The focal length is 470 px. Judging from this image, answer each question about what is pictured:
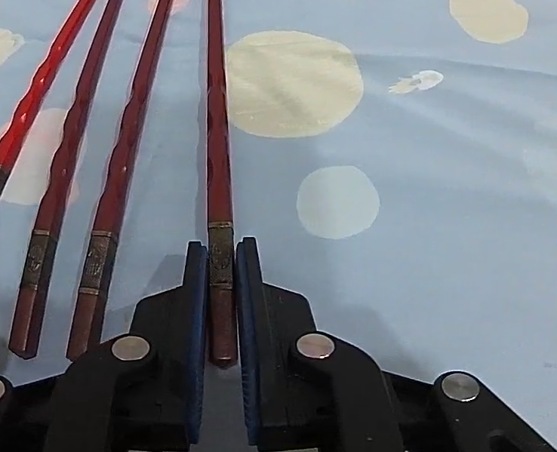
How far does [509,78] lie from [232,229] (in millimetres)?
115

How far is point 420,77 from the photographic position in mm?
157

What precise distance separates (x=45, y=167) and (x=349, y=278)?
0.360ft

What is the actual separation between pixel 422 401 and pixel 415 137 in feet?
0.309

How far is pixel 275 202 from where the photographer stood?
5.54 inches

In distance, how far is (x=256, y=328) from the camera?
8.9 cm

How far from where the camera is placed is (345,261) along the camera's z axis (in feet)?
0.433

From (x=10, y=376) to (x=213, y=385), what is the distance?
0.204ft

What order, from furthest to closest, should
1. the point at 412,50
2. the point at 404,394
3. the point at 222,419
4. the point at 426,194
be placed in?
the point at 412,50 → the point at 426,194 → the point at 222,419 → the point at 404,394

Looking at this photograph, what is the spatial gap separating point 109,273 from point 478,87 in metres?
0.139

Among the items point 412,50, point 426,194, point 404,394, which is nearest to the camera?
point 404,394

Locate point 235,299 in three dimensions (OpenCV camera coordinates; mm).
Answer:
(-11, 20, 122)

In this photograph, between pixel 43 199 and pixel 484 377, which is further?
pixel 43 199

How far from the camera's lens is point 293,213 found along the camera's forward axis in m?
0.139

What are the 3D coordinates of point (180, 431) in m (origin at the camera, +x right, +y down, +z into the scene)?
(-0.014, 0.033, 0.068)

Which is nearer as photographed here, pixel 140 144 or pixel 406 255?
pixel 406 255

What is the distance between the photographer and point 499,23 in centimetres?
16.5

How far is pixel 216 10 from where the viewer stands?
6.93 inches

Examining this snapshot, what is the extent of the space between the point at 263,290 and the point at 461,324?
2.38 inches

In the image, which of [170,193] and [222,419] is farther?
[170,193]

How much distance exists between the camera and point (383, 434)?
6.3cm

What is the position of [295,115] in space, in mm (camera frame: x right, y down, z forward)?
(6, -37, 153)

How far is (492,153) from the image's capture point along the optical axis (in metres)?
0.142
